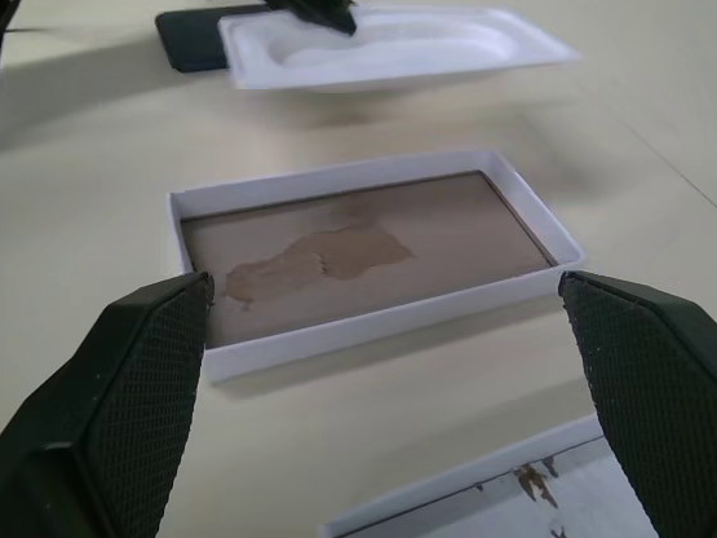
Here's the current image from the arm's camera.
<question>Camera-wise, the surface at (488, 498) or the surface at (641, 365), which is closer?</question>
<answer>The surface at (641, 365).</answer>
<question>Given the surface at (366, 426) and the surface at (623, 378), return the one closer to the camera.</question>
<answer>The surface at (623, 378).</answer>
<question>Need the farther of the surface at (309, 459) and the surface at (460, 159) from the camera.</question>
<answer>The surface at (460, 159).</answer>
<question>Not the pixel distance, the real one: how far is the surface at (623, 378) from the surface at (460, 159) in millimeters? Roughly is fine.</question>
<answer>~229mm.</answer>
